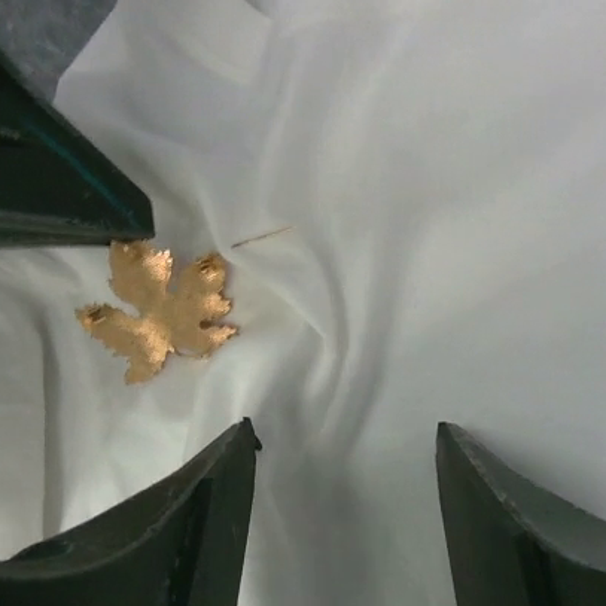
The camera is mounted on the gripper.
(1) If the gripper's lateral error is its position minus the orange-red glittering leaf-shaped brooch's, with leftward positive in the camera view, is that error positive or negative? Return JSON.
Solution: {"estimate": "negative"}
(2) Suppose two grippers wait at opposite side edges of the image. Which one, left or right, has the longer reach to the cloth at <556, 246>? Return JSON.
Solution: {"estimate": "left"}
